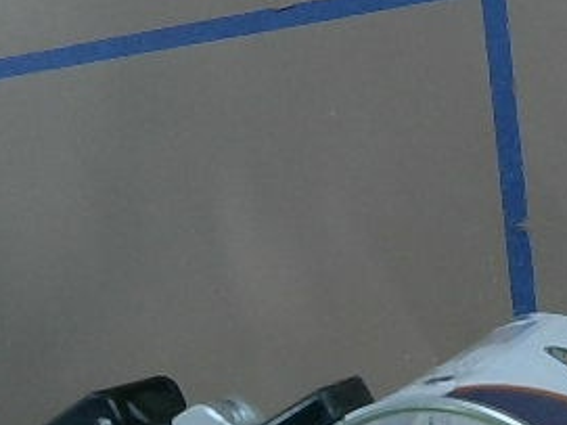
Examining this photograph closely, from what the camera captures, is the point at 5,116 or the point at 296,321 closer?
the point at 296,321

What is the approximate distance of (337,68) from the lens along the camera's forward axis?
1.381 ft

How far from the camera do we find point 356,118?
1.371 feet

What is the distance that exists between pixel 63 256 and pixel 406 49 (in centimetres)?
19.7

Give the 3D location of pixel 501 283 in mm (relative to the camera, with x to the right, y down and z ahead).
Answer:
(90, 29, 394)

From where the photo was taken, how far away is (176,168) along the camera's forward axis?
454mm

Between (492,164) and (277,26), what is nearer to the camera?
(492,164)

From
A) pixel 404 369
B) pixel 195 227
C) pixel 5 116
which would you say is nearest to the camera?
pixel 404 369

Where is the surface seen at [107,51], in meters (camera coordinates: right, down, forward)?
(-0.084, -0.077, 0.468)

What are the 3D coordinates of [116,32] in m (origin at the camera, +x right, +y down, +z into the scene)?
(-0.080, -0.086, 0.466)

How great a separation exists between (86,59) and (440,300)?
20.7cm

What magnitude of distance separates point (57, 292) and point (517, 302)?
0.740 feet

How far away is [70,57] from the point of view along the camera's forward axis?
477mm

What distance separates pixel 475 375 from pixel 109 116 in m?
0.290

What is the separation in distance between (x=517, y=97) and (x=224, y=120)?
134mm

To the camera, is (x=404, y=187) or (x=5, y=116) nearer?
(x=404, y=187)

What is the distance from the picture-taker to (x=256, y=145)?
0.437m

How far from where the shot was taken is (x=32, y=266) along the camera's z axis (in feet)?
1.600

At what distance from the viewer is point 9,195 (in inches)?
19.40

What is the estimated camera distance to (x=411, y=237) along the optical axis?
0.409 metres

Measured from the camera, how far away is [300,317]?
1.411 ft

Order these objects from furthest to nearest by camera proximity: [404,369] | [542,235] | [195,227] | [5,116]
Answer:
1. [5,116]
2. [195,227]
3. [404,369]
4. [542,235]
